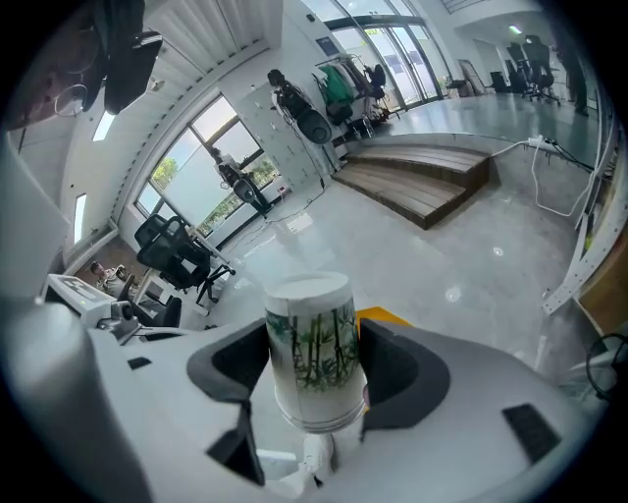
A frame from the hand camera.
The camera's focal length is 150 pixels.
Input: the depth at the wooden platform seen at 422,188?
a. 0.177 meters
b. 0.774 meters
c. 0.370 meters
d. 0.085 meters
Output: b
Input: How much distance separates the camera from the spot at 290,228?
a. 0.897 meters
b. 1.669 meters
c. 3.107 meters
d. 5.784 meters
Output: b
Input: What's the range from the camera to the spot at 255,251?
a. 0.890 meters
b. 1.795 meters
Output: b
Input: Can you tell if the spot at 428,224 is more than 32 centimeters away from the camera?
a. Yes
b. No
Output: a
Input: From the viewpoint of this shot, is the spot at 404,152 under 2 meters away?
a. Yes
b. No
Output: a
